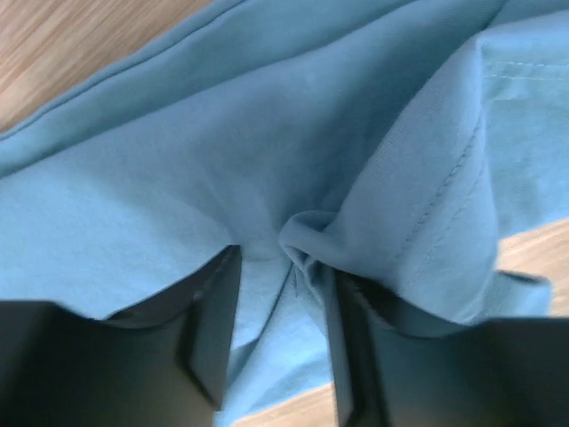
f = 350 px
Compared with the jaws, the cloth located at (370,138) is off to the right.
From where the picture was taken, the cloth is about 0.13 m away.
